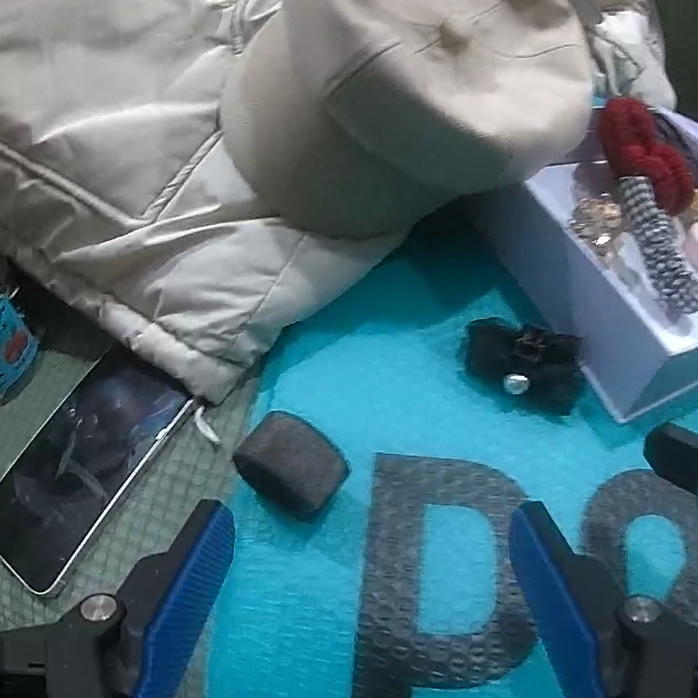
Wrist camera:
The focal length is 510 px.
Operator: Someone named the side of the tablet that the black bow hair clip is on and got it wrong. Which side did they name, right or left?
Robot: left
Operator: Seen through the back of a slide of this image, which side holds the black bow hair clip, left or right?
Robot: left
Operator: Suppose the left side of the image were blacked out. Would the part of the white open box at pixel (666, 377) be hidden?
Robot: no
